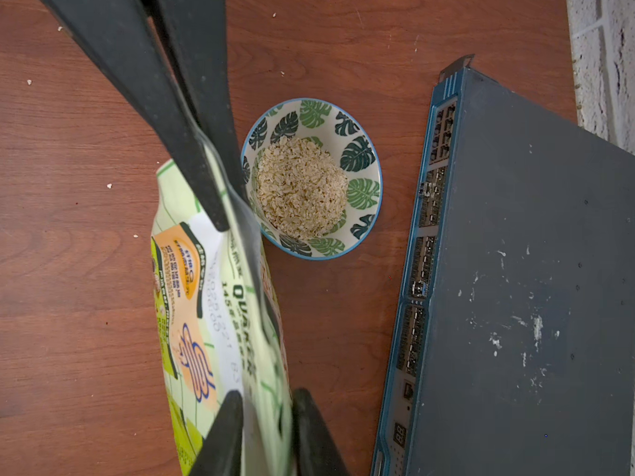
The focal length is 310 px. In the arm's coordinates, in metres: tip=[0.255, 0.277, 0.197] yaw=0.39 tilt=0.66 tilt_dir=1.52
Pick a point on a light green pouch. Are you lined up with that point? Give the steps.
Light green pouch: at (207, 324)
Going straight down, the gripper lands at: (273, 410)
Error right in the image ≈ -0.017 m
Error up in the image ≈ 0.020 m
Image right, in the arm's axes = (cos(yaw), sin(yaw)) = (cos(0.39), sin(0.39)) = (0.925, 0.380)
Image up, in the arm's axes = (-sin(yaw), cos(yaw)) = (-0.380, 0.925)
Move = error right × image right + error up × image up = -0.017 × (0.925, 0.380) + 0.020 × (-0.380, 0.925) = (-0.023, 0.012) m
Goal = tip + move = (0.255, 0.277) + (-0.023, 0.012) = (0.232, 0.289) m
Length of the move = √((-0.023)² + 0.012²) = 0.026 m
Lined up (within 0.02 m)? 0.026 ≥ 0.02, so no
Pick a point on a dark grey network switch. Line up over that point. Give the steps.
Dark grey network switch: at (527, 296)
Going straight down, the gripper lands at: (273, 410)
Error right in the image ≈ 0.323 m
Error up in the image ≈ 0.018 m
Image right, in the arm's axes = (cos(yaw), sin(yaw)) = (cos(0.39), sin(0.39)) = (0.925, 0.380)
Image up, in the arm's axes = (-sin(yaw), cos(yaw)) = (-0.380, 0.925)
Move = error right × image right + error up × image up = 0.323 × (0.925, 0.380) + 0.018 × (-0.380, 0.925) = (0.292, 0.139) m
Goal = tip + move = (0.255, 0.277) + (0.292, 0.139) = (0.547, 0.416) m
Length of the move = √(0.292² + 0.139²) = 0.323 m
Lined up already (within 0.02 m)? 0.323 ≥ 0.02, so no
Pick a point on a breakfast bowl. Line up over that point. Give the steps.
Breakfast bowl: at (359, 151)
Going straight down, the gripper lands at: (273, 410)
Error right in the image ≈ 0.123 m
Error up in the image ≈ 0.139 m
Image right, in the arm's axes = (cos(yaw), sin(yaw)) = (cos(0.39), sin(0.39)) = (0.925, 0.380)
Image up, in the arm's axes = (-sin(yaw), cos(yaw)) = (-0.380, 0.925)
Move = error right × image right + error up × image up = 0.123 × (0.925, 0.380) + 0.139 × (-0.380, 0.925) = (0.061, 0.175) m
Goal = tip + move = (0.255, 0.277) + (0.061, 0.175) = (0.316, 0.452) m
Length of the move = √(0.061² + 0.175²) = 0.185 m
Lined up already (within 0.02 m)? 0.185 ≥ 0.02, so no
